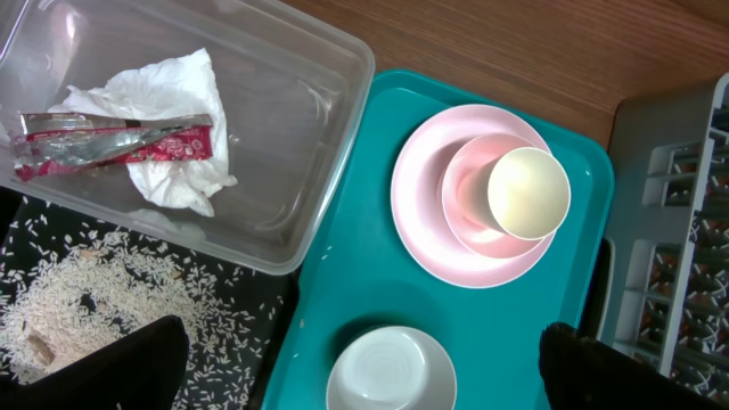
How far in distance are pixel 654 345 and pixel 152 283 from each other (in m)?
0.462

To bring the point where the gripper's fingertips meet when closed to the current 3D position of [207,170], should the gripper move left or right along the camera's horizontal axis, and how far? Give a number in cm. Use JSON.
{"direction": "left", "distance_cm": 13.6}

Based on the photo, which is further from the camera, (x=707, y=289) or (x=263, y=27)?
(x=707, y=289)

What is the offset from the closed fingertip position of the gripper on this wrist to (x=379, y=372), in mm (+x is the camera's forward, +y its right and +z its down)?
(277, 15, 134)

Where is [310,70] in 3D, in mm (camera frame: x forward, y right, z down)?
(363, -55, -134)

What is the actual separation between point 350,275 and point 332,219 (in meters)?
0.059

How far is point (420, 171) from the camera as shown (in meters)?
0.376

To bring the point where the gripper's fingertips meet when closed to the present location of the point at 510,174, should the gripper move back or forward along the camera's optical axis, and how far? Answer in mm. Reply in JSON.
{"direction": "forward", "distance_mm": 206}

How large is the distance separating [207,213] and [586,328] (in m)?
0.404

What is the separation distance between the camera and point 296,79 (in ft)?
1.200

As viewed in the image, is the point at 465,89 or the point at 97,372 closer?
the point at 97,372

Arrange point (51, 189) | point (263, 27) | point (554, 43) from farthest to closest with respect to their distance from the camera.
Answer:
1. point (554, 43)
2. point (263, 27)
3. point (51, 189)

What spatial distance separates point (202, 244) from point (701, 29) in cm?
61.3

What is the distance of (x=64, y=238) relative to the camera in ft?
1.077

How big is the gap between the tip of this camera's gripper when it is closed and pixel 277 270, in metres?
0.176

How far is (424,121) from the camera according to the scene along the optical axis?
388mm

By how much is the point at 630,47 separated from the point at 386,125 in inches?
12.49

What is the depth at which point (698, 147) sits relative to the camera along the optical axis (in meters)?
0.340

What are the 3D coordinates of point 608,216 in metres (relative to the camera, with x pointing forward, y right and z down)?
(0.410, 0.271, 0.012)

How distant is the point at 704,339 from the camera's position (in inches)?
16.62

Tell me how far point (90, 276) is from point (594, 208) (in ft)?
1.692

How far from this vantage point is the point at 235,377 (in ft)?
1.154

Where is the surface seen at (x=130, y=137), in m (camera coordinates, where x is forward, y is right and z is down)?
(0.269, -0.173, -0.051)

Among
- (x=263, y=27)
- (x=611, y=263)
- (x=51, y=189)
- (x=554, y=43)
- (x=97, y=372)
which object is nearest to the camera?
(x=97, y=372)

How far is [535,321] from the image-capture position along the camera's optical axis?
1.331ft

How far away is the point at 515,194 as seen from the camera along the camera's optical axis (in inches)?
11.89

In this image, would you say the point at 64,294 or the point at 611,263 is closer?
the point at 64,294
